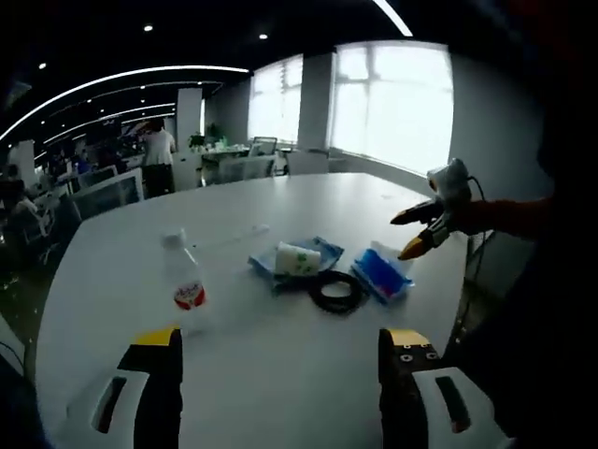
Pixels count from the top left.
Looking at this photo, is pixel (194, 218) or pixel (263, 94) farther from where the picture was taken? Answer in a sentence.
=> It would be pixel (263, 94).
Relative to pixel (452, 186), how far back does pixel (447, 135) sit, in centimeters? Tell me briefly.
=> Approximately 115 centimetres.
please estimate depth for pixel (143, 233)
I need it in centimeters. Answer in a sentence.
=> Its depth is about 56 centimetres.
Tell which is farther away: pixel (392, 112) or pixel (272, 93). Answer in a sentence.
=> The farther one is pixel (272, 93).
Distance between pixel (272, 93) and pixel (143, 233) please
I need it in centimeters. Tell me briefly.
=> approx 410 centimetres
